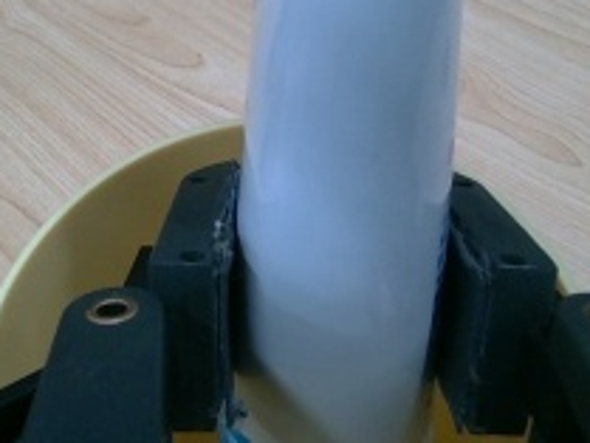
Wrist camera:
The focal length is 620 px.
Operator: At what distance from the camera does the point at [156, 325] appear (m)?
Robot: ~0.069 meters
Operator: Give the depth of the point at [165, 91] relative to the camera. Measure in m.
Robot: ~0.254 meters
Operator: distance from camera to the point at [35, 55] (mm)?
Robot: ~270 millimeters
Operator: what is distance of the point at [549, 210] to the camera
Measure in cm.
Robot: ~21.6 centimeters
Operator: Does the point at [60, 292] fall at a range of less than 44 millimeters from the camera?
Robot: nope
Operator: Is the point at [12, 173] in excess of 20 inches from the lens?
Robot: nope
